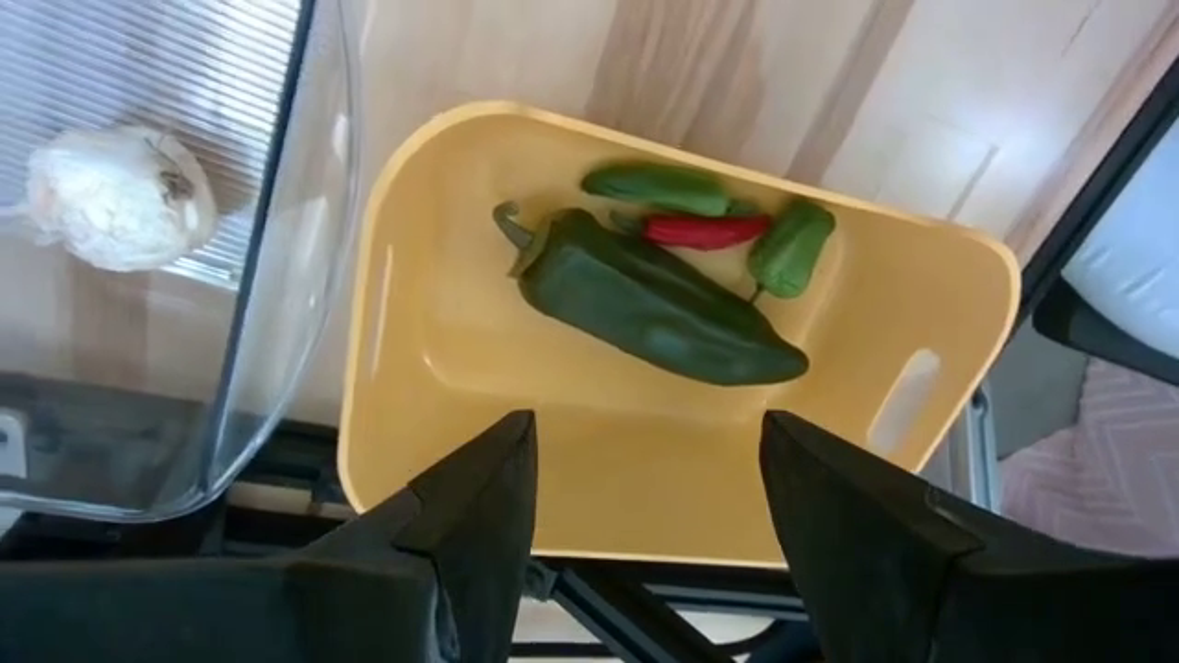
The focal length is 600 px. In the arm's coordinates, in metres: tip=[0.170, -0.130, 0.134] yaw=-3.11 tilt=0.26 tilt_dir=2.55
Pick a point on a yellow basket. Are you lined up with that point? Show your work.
Yellow basket: pixel (551, 459)
Where the gripper would land: (558, 243)
Error right in the image ≈ -0.007 m
Error up in the image ≈ -0.092 m
Image right, in the arm's axes = (cos(yaw), sin(yaw)) = (cos(-3.11), sin(-3.11)) = (-1.000, -0.032)
Image up, in the arm's axes = (-sin(yaw), cos(yaw)) = (0.032, -1.000)
Move = error right × image right + error up × image up = -0.007 × (-1.000, -0.032) + (-0.092) × (0.032, -1.000) = (0.004, 0.092) m
New position = tip + move = (0.170, -0.130) + (0.004, 0.092) = (0.174, -0.038) m
Distance to move = √(0.004² + 0.092²) = 0.092 m
Lined up (within 0.02 m)? 0.092 ≥ 0.02, so no
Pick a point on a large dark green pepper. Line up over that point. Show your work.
Large dark green pepper: pixel (656, 317)
Where the gripper would land: (558, 243)
Error right in the image ≈ 0.035 m
Error up in the image ≈ -0.031 m
Image right, in the arm's axes = (cos(yaw), sin(yaw)) = (cos(-3.11), sin(-3.11)) = (-1.000, -0.032)
Image up, in the arm's axes = (-sin(yaw), cos(yaw)) = (0.032, -1.000)
Move = error right × image right + error up × image up = 0.035 × (-1.000, -0.032) + (-0.031) × (0.032, -1.000) = (-0.036, 0.030) m
New position = tip + move = (0.170, -0.130) + (-0.036, 0.030) = (0.134, -0.100) m
Distance to move = √((-0.036)² + 0.030²) = 0.047 m
Lined up before the move (within 0.02 m)? 0.047 ≥ 0.02, so no
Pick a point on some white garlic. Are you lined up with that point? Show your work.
White garlic: pixel (113, 196)
Where the gripper would land: (558, 243)
Error right in the image ≈ -0.125 m
Error up in the image ≈ 0.027 m
Image right, in the arm's axes = (cos(yaw), sin(yaw)) = (cos(-3.11), sin(-3.11)) = (-1.000, -0.032)
Image up, in the arm's axes = (-sin(yaw), cos(yaw)) = (0.032, -1.000)
Move = error right × image right + error up × image up = -0.125 × (-1.000, -0.032) + 0.027 × (0.032, -1.000) = (0.126, -0.023) m
New position = tip + move = (0.170, -0.130) + (0.126, -0.023) = (0.296, -0.153) m
Distance to move = √(0.126² + (-0.023)²) = 0.128 m
Lined up (within 0.02 m)? 0.128 ≥ 0.02, so no
